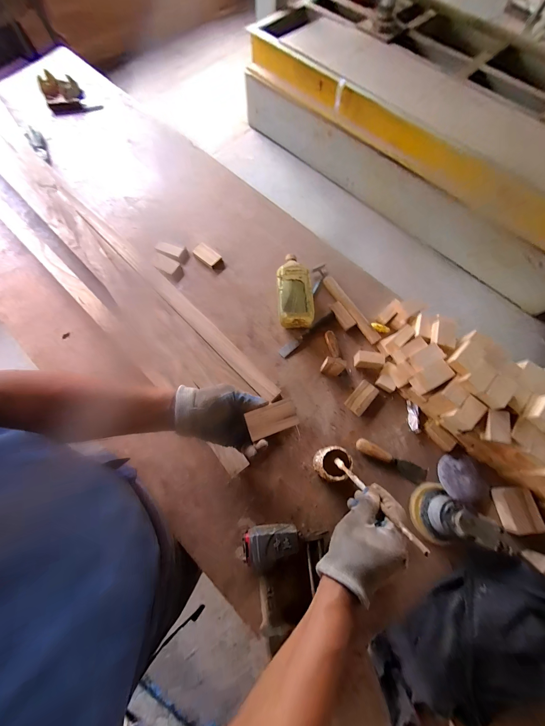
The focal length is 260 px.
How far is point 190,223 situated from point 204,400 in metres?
0.633

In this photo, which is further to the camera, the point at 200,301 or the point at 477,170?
the point at 477,170

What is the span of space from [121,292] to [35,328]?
0.276m

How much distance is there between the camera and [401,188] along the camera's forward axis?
1.520 m

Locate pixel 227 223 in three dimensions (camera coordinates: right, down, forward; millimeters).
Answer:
(-138, -432, 803)

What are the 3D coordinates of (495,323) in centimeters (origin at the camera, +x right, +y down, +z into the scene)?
(130.8, -23.4, 151.6)

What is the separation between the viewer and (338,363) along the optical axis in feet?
1.930

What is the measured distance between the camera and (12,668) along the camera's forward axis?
150 mm

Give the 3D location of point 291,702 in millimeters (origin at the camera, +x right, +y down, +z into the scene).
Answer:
(19, 332, 253)

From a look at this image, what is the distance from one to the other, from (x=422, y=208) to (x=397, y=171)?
0.259 meters

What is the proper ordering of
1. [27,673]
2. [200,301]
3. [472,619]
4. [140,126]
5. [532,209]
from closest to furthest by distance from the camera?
[27,673] < [472,619] < [200,301] < [140,126] < [532,209]

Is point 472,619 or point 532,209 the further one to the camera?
point 532,209

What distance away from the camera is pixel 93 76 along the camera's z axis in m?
0.961

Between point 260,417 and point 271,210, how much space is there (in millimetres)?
714

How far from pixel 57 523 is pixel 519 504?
805 millimetres

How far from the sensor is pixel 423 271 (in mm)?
1606

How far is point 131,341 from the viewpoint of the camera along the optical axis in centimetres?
60.9

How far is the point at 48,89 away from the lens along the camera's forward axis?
0.936 m

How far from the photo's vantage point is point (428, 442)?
0.609m

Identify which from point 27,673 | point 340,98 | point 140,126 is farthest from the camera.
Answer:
point 340,98

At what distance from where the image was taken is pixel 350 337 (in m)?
0.695

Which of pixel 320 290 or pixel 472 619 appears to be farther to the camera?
pixel 320 290

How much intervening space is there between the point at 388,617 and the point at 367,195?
1.963 m
